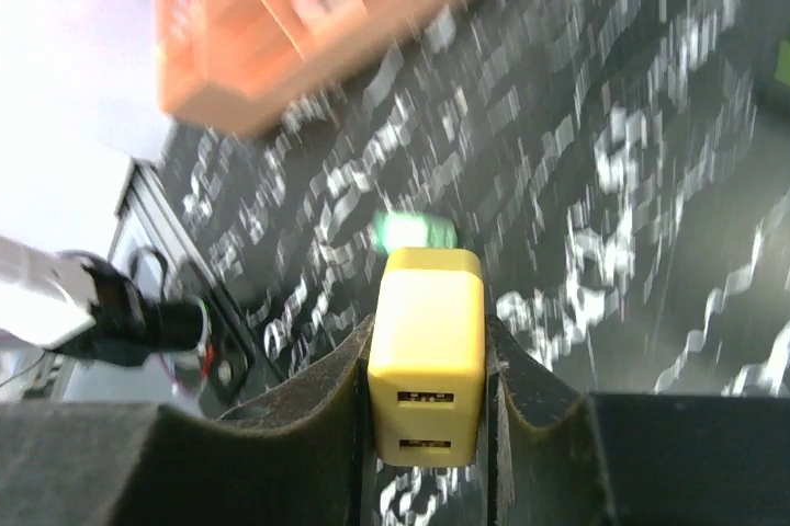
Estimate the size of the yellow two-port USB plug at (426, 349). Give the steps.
True size ≈ 5.7 cm
Opposite edges: (426, 249), (426, 466)
Apparent size = 466 − 249 = 217 px
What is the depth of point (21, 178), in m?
0.625
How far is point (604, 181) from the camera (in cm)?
29.2
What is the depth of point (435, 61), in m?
0.380
